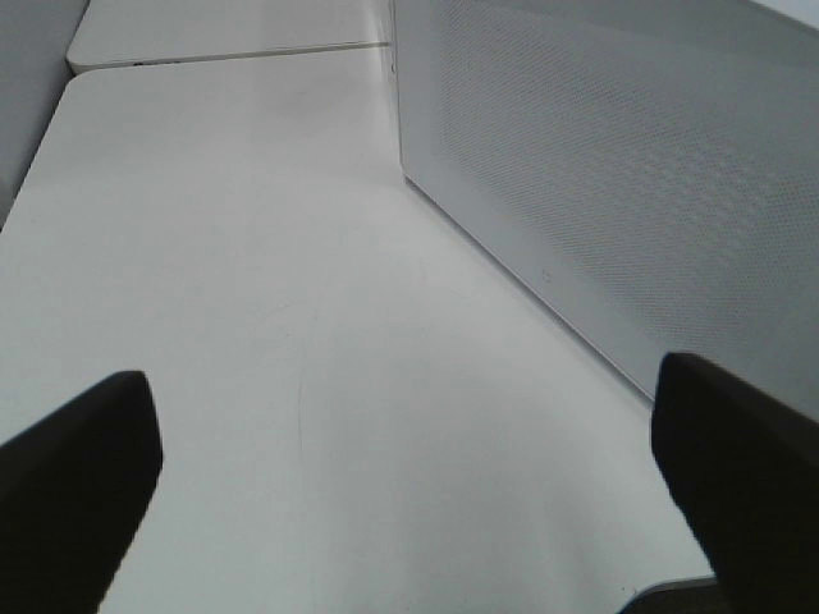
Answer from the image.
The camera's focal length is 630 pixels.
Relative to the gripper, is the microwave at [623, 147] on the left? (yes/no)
No.

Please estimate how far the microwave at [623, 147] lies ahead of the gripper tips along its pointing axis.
Around 0.211 m forward.

